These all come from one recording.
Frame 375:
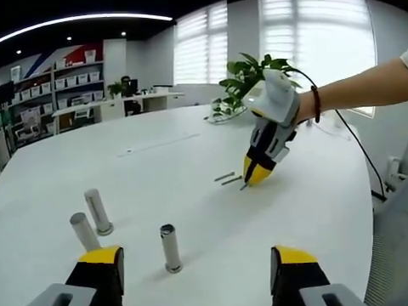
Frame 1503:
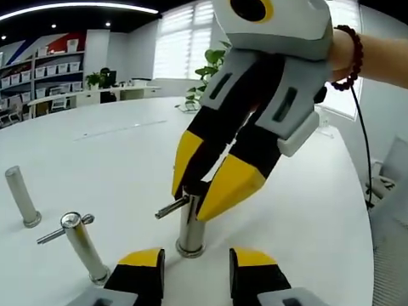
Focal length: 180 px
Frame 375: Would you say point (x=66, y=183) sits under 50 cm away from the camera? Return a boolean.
True

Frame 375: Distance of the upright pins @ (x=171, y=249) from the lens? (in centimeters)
15 cm

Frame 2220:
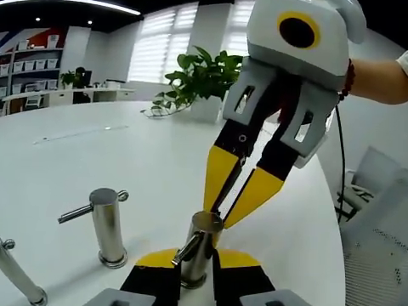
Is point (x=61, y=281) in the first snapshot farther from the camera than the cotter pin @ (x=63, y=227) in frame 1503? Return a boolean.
True

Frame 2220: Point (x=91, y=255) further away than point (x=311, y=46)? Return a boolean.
True

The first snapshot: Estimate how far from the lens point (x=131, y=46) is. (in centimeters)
463 cm

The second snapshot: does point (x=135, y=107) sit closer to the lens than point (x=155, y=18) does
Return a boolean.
True

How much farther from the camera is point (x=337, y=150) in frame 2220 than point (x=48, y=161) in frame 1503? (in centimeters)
154 cm

